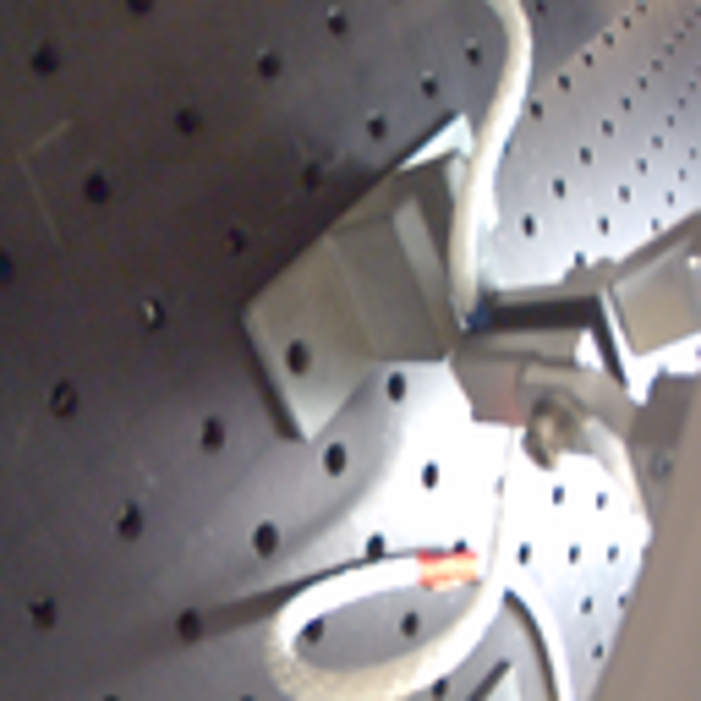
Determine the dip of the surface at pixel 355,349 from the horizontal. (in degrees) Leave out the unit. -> 0
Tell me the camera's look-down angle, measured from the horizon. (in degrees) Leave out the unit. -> 54
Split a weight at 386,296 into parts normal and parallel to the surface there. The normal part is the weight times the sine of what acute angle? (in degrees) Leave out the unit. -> 2
